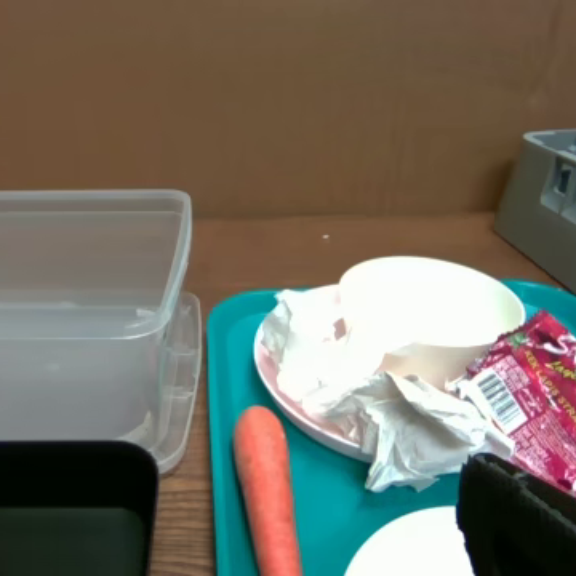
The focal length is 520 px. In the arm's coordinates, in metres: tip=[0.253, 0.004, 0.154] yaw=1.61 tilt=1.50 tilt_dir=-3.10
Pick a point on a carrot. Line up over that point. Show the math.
Carrot: pixel (264, 490)
Where the gripper would land: below the picture
Error right in the picture ~ 0.024 m
Error up in the picture ~ 0.109 m
Picture right, in the arm's axes = (cos(yaw), sin(yaw)) = (cos(1.61), sin(1.61)) = (-0.039, 0.999)
Picture up, in the arm's axes = (-sin(yaw), cos(yaw)) = (-0.999, -0.039)
Move = error right * picture right + error up * picture up = 0.024 * (-0.039, 0.999) + 0.109 * (-0.999, -0.039) = (-0.110, 0.020) m
Target = tip + move = (0.253, 0.004) + (-0.110, 0.020) = (0.143, 0.024) m
Distance to move = sqrt((-0.110)**2 + 0.020**2) = 0.112 m
Lined up before the move (within 0.02 m)? 0.112 >= 0.02, so no
